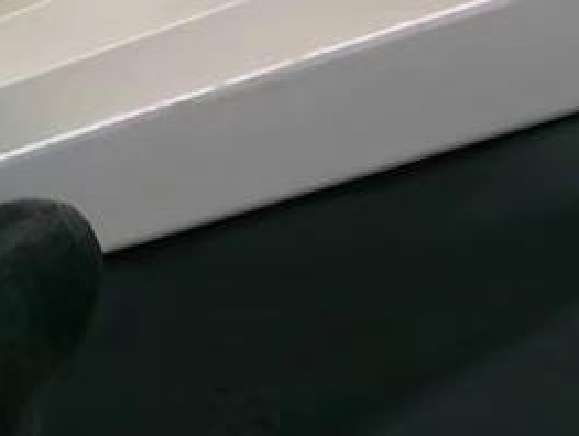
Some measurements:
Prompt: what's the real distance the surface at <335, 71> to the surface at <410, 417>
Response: 7.4 centimetres

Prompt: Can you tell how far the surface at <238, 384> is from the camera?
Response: 16.4 centimetres

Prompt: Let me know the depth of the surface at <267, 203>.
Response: 20.5 centimetres

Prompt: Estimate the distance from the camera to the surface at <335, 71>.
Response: 18.4 centimetres

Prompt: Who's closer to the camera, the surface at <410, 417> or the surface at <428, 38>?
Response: the surface at <410, 417>

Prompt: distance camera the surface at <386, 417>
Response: 14.6 centimetres

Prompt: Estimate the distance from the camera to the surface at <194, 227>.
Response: 21.0 centimetres

